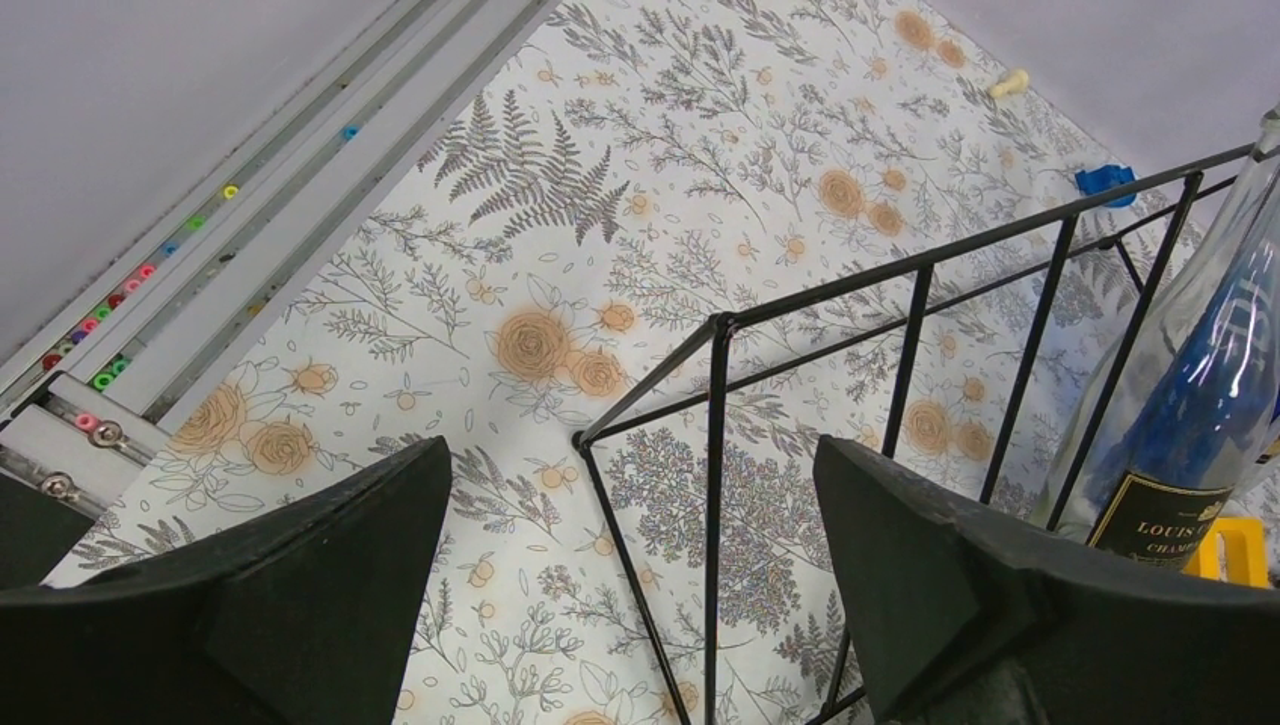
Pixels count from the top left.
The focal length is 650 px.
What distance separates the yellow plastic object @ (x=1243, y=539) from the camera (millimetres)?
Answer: 507 millimetres.
